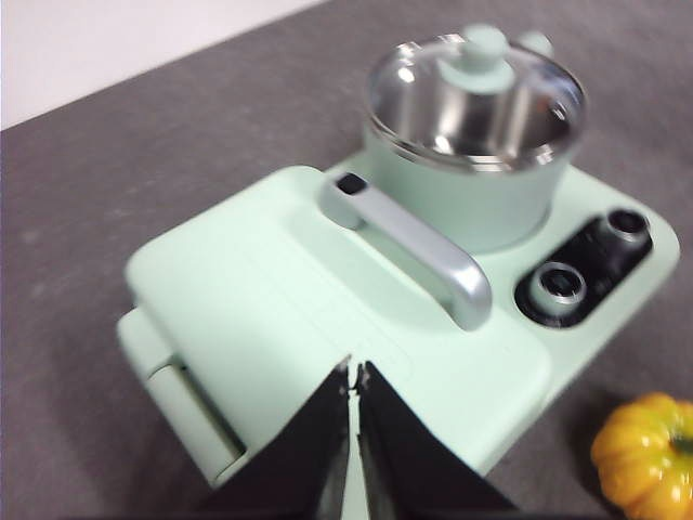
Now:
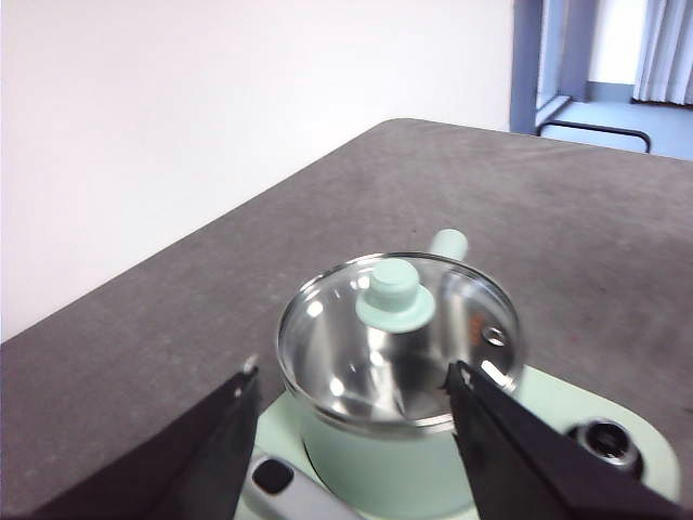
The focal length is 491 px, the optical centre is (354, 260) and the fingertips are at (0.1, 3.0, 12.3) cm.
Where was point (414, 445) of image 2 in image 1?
[469, 179]
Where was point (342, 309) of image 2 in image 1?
[426, 82]
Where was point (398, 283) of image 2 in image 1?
[489, 46]
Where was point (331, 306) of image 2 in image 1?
[418, 77]
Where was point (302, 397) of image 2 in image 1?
[384, 133]
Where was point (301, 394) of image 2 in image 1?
[383, 131]
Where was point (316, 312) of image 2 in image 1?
[405, 77]
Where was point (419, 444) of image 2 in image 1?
[473, 179]
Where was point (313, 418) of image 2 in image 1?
[389, 155]
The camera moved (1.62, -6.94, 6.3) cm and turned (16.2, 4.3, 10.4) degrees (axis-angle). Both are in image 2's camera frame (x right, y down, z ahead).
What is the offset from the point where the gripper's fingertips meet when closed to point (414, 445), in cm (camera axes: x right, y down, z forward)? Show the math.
In image 1: (469, 179)
Lens distortion: small
Without the rotation = (469, 179) rotated by (-16.2, -4.3, -10.4) degrees = (426, 303)
Shift in y = 303 − 445 = -142 px
Pixels from centre = 303 − 260 = 43 px
Depth = (focal length × move down − pixels from centre × move ahead) ÷ shift = (491 × (-6.94) − 43 × 6.3) ÷ (-142) = (-3407.54 − 270.9) ÷ (-142) = -3678.44 ÷ (-142) = 25.9 cm
Right of the camera = (x − centre x) × depth ÷ focal length = (414 − 354) × 25.9 ÷ 491 = 3.2 cm
Down from the camera = (y − centre y) × depth ÷ focal length = (445 − 260) × 25.9 ÷ 491 = 9.8 cm
Offset = (right, down, depth) − fingertips = (3.2, 9.8, 25.9) − (0.1, 3.0, 12.3) = (3.1, 6.8, 13.6) cm
Would the fingertips close on that exact spot? no
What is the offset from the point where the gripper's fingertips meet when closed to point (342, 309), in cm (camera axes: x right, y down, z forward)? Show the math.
In image 1: (426, 82)
Lens distortion: small
Without the rotation = (426, 82) rotated by (-16.2, -4.3, -10.4) degrees = (367, 222)
Shift in y = 222 − 309 = -87 px
Pixels from centre = 222 − 260 = -38 px
Depth = (focal length × move down − pixels from centre × move ahead) ÷ shift = (491 × (-6.94) − (-38) × 6.3) ÷ (-87) = (-3407.54 − (-239.4)) ÷ (-87) = -3168.14 ÷ (-87) = 36.4 cm
Right of the camera = (x − centre x) × depth ÷ focal length = (342 − 354) × 36.4 ÷ 491 = -0.9 cm
Down from the camera = (y − centre y) × depth ÷ focal length = (309 − 260) × 36.4 ÷ 491 = 3.6 cm
Offset = (right, down, depth) − fingertips = (-0.9, 3.6, 36.4) − (0.1, 3.0, 12.3) = (-1.0, 0.6, 24.1) cm
Would the fingertips close on that exact spot? no
